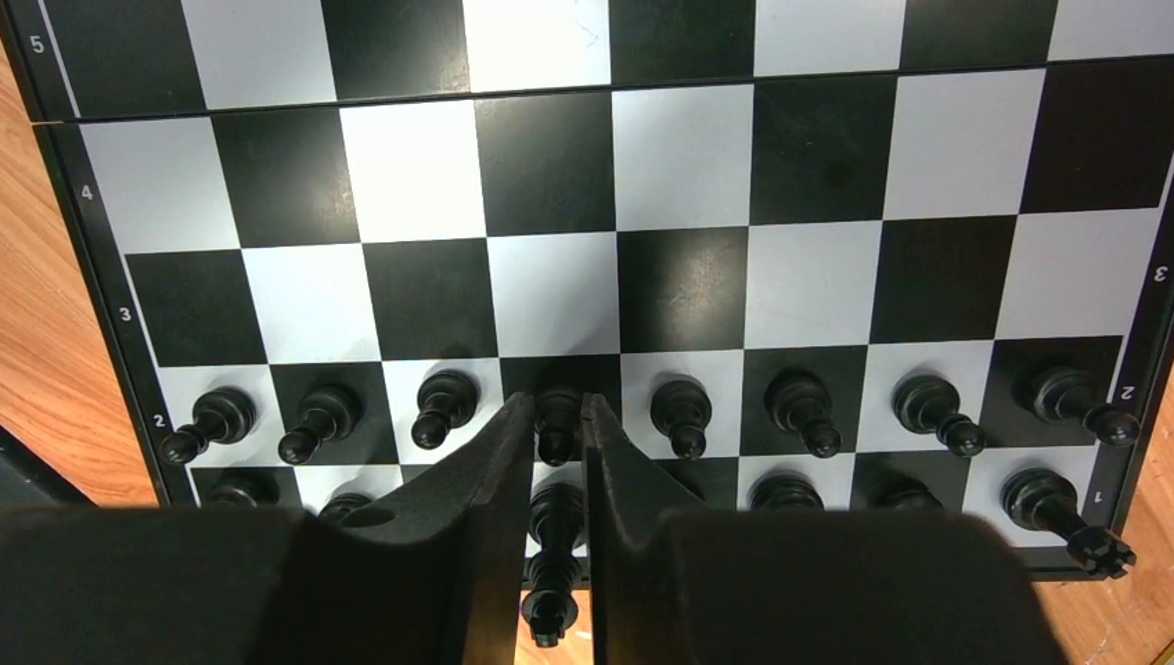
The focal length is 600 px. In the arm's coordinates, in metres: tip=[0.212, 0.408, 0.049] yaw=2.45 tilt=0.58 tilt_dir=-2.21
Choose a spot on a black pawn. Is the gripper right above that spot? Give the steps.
Black pawn: at (558, 428)
Going straight down, the gripper lands at: (558, 400)
Gap right in the image ≈ 0.000 m
Gap up in the image ≈ -0.006 m
Image right, in the arm's axes = (cos(yaw), sin(yaw)) = (cos(2.45), sin(2.45)) = (-0.770, 0.638)
Image up, in the arm's axes = (-sin(yaw), cos(yaw)) = (-0.638, -0.770)
Move = gap right × image right + gap up × image up = 0.000 × (-0.770, 0.638) + (-0.006) × (-0.638, -0.770) = (0.004, 0.005) m
Goal = tip + move = (0.212, 0.408) + (0.004, 0.005) = (0.216, 0.413) m
Length of the move = √(0.004² + 0.005²) = 0.006 m
Lined up (within 0.02 m)? 0.006 < 0.02, so yes
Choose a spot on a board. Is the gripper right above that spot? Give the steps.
Board: at (677, 168)
Going straight down, the gripper lands at: (558, 400)
Gap right in the image ≈ 0.027 m
Gap up in the image ≈ 0.058 m
Image right, in the arm's axes = (cos(yaw), sin(yaw)) = (cos(2.45), sin(2.45)) = (-0.770, 0.638)
Image up, in the arm's axes = (-sin(yaw), cos(yaw)) = (-0.638, -0.770)
Move = gap right × image right + gap up × image up = 0.027 × (-0.770, 0.638) + 0.058 × (-0.638, -0.770) = (-0.058, -0.027) m
Goal = tip + move = (0.212, 0.408) + (-0.058, -0.027) = (0.154, 0.381) m
Length of the move = √((-0.058)² + (-0.027)²) = 0.064 m
Lined up (within 0.02 m)? 0.064 ≥ 0.02, so no
